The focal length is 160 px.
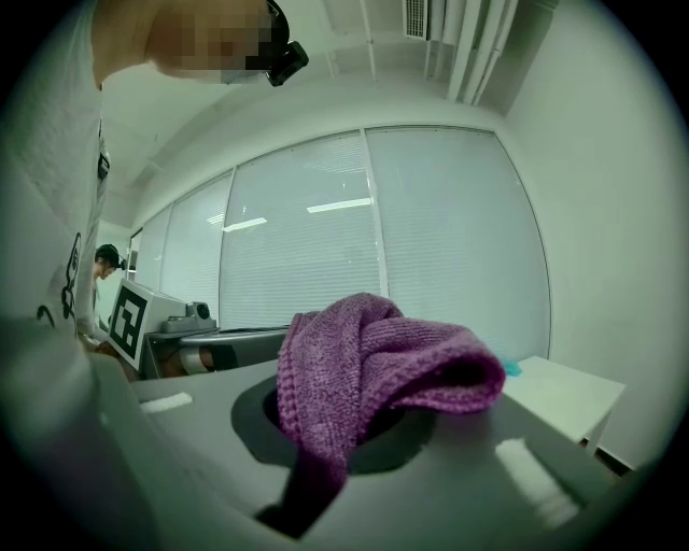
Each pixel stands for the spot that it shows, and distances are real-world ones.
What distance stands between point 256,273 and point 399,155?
120.9 centimetres

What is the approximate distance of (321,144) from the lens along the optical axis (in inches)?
40.65

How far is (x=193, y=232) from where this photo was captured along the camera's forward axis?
3.921 feet

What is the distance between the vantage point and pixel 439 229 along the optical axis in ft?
2.62

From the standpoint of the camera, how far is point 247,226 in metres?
1.05

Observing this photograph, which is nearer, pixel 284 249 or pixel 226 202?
pixel 284 249

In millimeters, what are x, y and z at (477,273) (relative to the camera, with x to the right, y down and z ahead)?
(725, 17, 724)

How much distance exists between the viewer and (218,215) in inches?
44.91

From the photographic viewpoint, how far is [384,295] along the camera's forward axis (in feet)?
2.64

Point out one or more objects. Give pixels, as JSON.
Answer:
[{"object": "cloth", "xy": [366, 354]}]

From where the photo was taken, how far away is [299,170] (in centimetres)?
102.9

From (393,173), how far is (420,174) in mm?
167

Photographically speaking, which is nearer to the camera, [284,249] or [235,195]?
[284,249]

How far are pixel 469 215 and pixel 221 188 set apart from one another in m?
1.93

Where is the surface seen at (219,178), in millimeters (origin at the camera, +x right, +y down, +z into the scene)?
(-1183, -896, 1231)

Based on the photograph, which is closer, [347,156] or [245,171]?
[347,156]

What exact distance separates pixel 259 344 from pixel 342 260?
0.77 metres

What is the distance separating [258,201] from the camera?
41.73 inches
